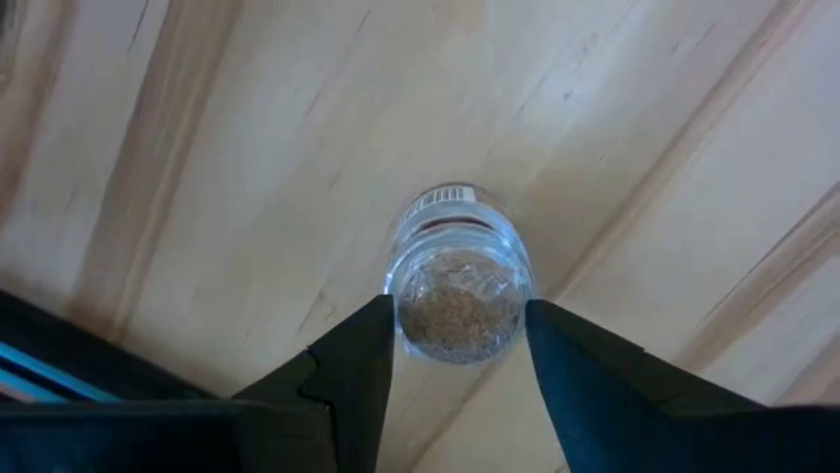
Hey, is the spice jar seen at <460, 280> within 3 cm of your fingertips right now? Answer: Yes
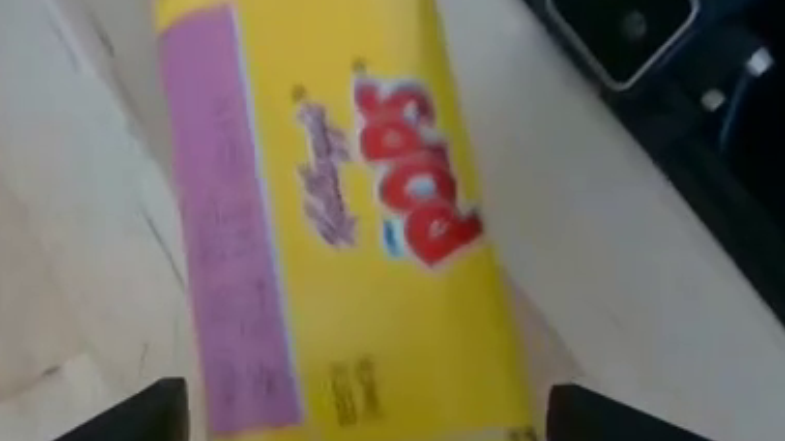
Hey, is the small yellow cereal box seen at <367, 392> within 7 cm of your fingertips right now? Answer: Yes
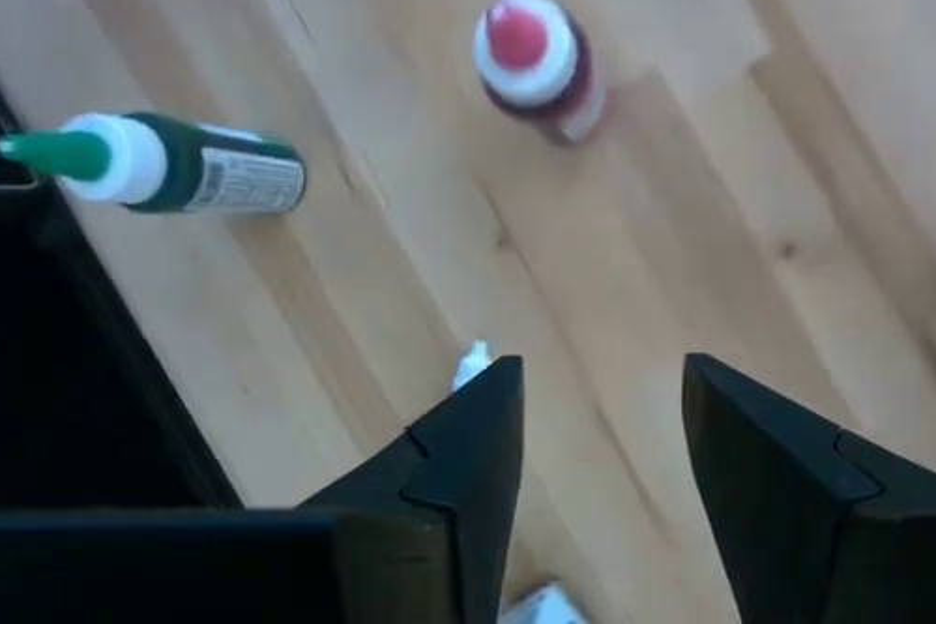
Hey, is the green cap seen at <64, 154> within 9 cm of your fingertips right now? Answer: No
